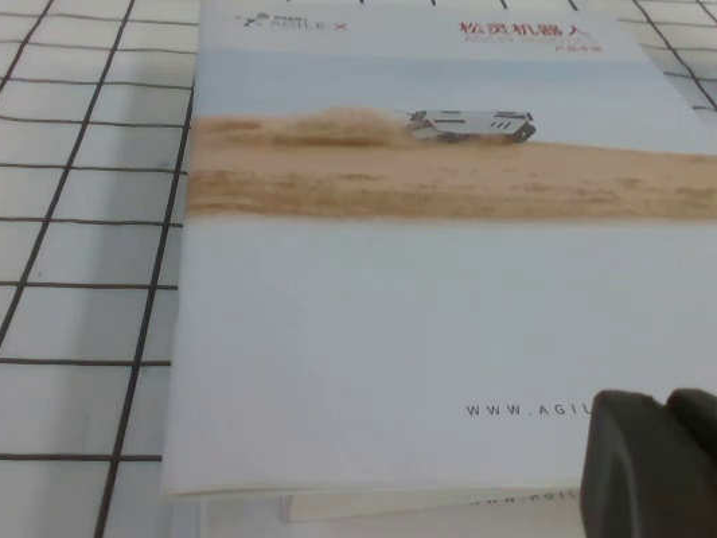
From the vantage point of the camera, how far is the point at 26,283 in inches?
12.44

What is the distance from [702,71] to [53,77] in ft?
1.23

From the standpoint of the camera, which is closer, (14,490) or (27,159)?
(14,490)

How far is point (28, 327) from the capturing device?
0.976ft

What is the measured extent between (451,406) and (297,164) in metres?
0.12

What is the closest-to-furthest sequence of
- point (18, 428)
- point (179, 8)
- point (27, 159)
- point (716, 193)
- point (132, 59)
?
point (18, 428) → point (716, 193) → point (27, 159) → point (132, 59) → point (179, 8)

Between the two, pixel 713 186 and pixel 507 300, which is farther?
pixel 713 186

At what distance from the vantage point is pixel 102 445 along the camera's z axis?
0.26 metres

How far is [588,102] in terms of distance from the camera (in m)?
0.36

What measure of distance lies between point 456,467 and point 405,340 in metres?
0.04

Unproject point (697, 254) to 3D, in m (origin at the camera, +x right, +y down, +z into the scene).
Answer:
(0.115, -0.005, 0.282)

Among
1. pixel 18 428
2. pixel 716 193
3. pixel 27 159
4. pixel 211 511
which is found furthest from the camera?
pixel 27 159

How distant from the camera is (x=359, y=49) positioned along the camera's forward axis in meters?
0.38

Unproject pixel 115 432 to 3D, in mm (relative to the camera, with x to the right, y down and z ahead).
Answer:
(-79, 53, 264)

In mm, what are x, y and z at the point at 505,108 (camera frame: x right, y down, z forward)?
(62, -68, 350)

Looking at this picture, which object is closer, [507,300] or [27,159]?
[507,300]

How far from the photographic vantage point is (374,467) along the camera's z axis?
205mm

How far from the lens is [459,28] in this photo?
40.8cm

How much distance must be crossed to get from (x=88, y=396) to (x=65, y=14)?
1.033 ft

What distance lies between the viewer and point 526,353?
24.0 cm

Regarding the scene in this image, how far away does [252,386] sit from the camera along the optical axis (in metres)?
0.22

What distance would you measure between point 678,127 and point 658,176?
0.144ft

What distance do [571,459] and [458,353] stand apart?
0.04m
